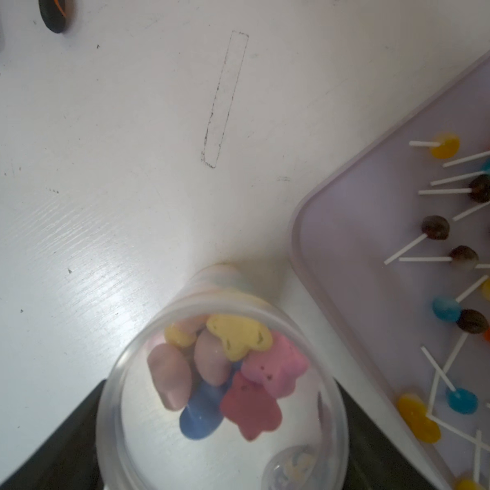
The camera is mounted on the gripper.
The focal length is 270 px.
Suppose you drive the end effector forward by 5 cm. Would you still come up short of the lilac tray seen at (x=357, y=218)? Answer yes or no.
yes
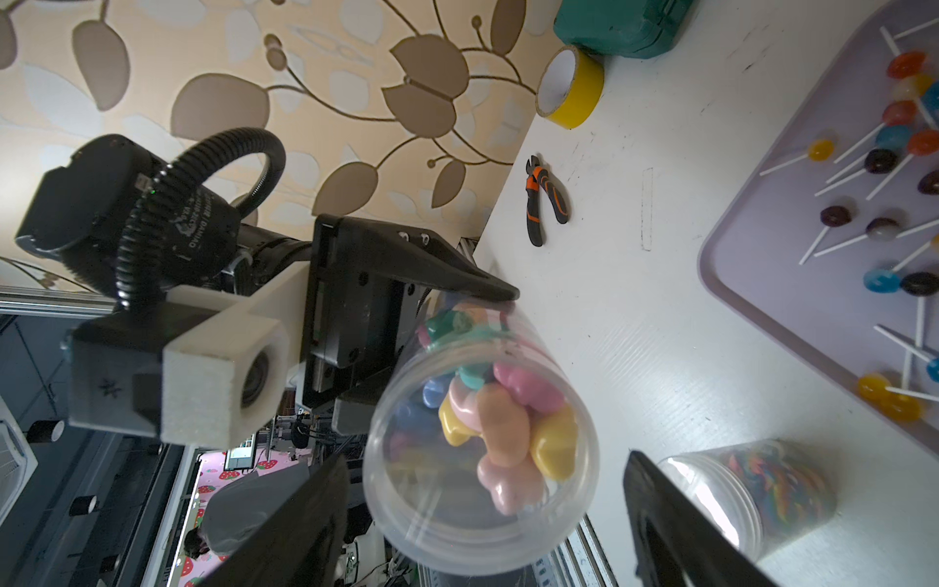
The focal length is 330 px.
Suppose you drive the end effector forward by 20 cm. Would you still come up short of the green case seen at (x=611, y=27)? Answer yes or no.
yes
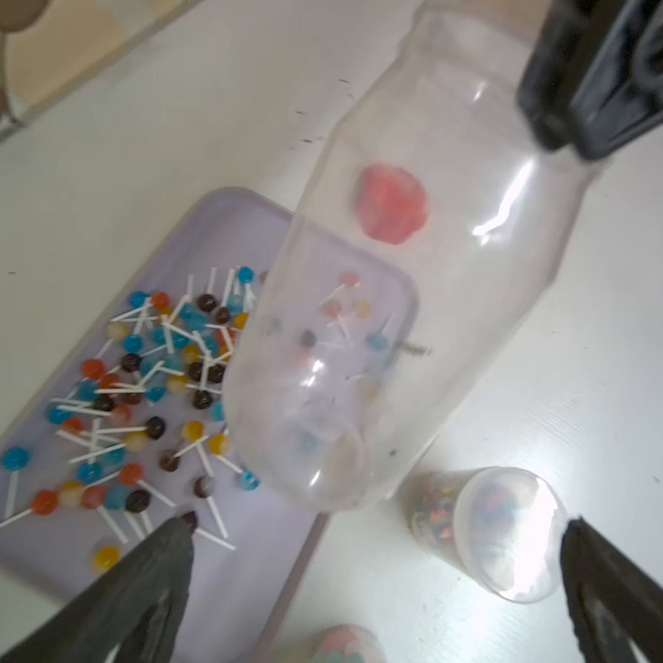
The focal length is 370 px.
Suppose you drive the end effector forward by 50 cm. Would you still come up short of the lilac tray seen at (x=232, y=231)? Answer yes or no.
no
